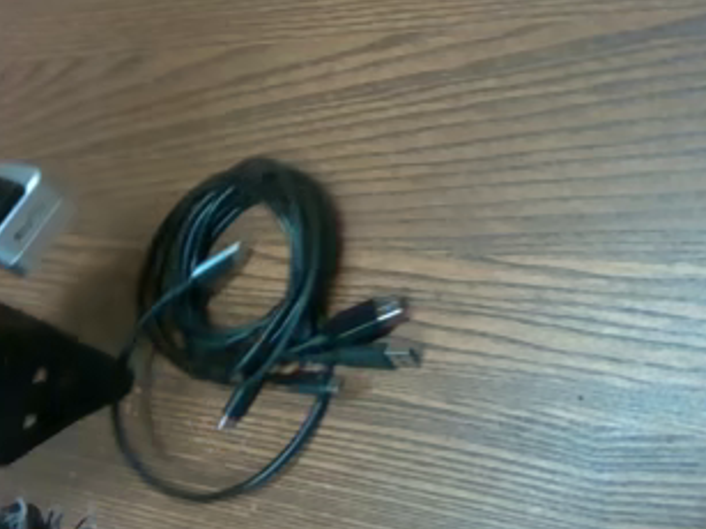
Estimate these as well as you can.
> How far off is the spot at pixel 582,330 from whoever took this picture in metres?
I'd estimate 0.322 m.
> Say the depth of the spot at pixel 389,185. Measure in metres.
The spot at pixel 389,185 sits about 0.383 m away.
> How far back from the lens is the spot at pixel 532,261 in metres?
It's about 0.340 m away.
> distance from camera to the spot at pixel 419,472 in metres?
Its depth is about 0.343 m.
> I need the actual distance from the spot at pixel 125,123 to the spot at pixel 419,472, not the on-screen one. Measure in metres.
I'd say 0.285 m.
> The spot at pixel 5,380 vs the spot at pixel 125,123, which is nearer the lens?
The spot at pixel 5,380 is nearer the lens.
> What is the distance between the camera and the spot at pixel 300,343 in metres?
That's 0.376 m.
